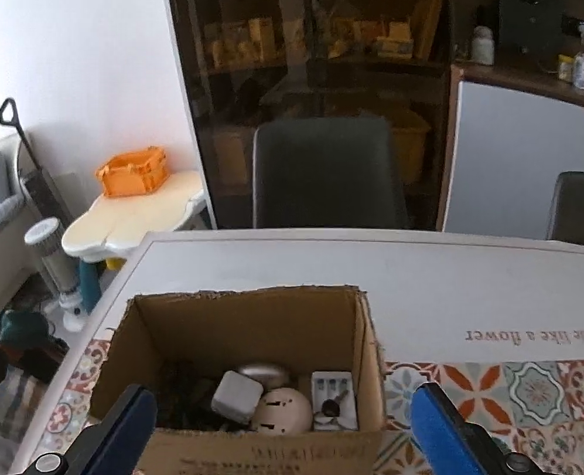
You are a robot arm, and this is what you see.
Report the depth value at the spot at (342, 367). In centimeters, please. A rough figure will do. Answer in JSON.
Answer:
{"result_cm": 40}
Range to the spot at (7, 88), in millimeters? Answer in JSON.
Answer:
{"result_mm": 1465}
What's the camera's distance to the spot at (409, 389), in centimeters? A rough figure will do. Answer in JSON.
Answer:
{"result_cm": 40}
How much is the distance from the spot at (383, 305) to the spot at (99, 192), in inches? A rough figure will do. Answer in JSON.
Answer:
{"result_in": 71}
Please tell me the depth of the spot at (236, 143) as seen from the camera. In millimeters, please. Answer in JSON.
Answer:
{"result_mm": 1306}
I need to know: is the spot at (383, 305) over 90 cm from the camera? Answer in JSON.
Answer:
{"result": false}
